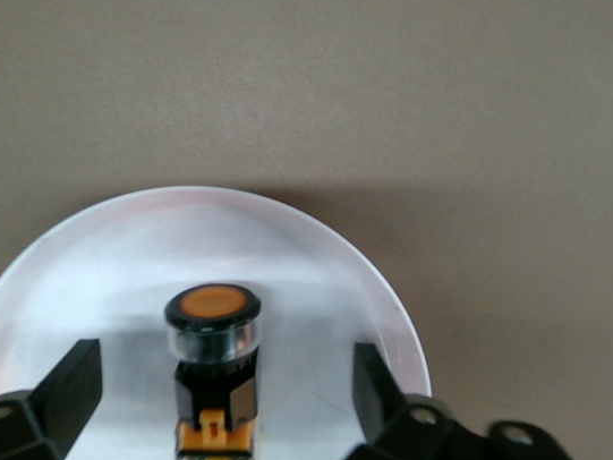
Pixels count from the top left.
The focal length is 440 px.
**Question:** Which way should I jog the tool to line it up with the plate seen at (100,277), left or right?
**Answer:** Left

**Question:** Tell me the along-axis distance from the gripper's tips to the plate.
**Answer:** Roughly 1.8cm

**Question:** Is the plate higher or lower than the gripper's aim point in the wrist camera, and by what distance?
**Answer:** 2.4cm up

